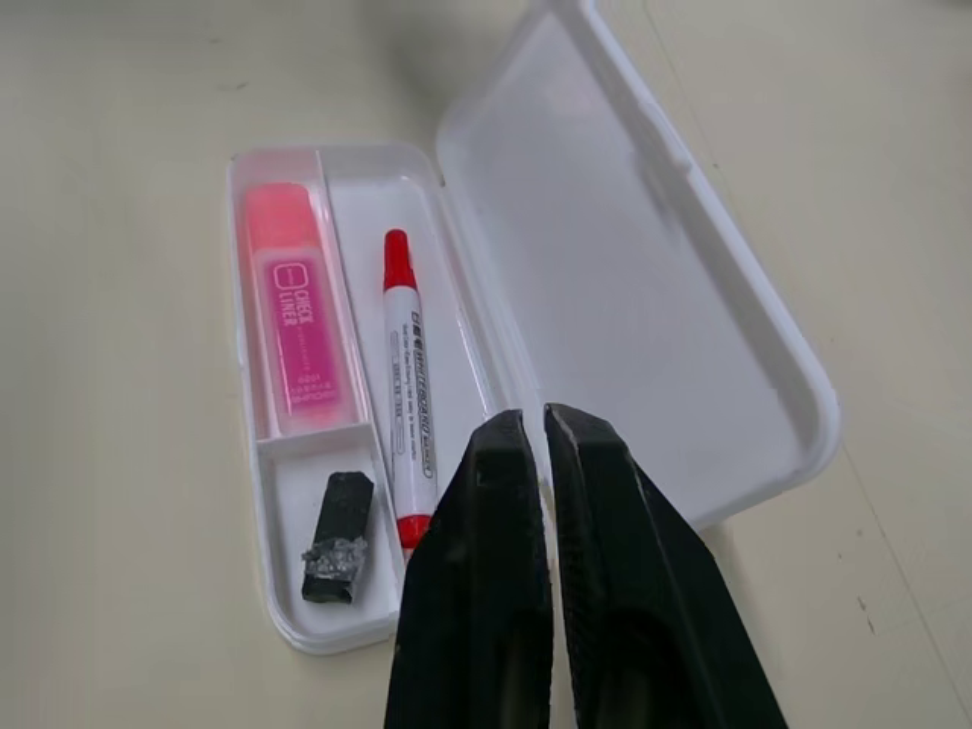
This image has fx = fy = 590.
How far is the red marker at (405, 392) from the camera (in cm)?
20.2
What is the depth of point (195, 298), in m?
0.222
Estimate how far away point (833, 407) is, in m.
0.135
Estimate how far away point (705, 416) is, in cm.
15.7
